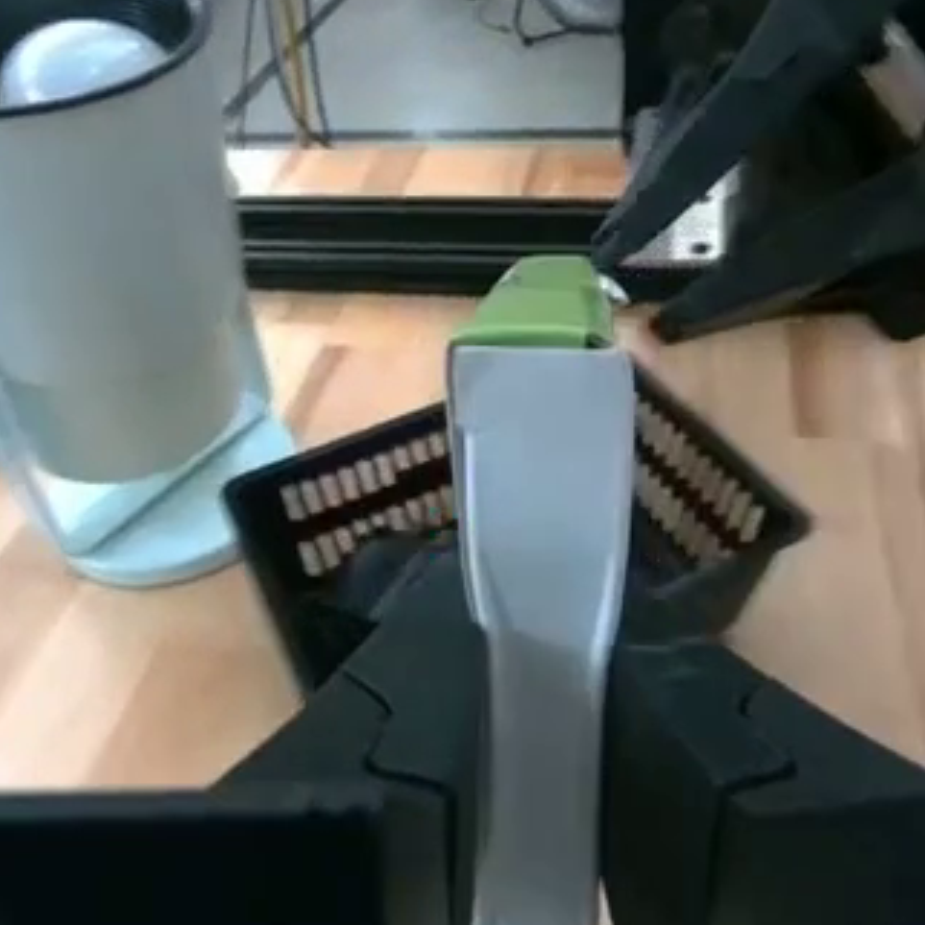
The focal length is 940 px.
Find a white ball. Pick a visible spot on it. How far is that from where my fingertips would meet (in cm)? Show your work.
Where the fingertips would meet: at (524, 598), depth ≈ 11.0 cm
White ball: at (73, 56), depth ≈ 26.1 cm
Ahead = object depth - fingertip depth = 26.1 - 11.0 = 15.1 cm
Right of the fingertips ≈ -11.3 cm
Down from the fingertips ≈ -12.6 cm
Total distance = sqrt(ahead^2 + right^2 + down^2) = sqrt(15.1^2 + (-11.3)^2 + (-12.6)^2) = 22.7 cm
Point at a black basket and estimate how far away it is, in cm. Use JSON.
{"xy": [361, 488], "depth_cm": 32.9}
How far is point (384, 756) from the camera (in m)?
0.06
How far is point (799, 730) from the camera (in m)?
0.07
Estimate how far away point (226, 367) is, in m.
0.33
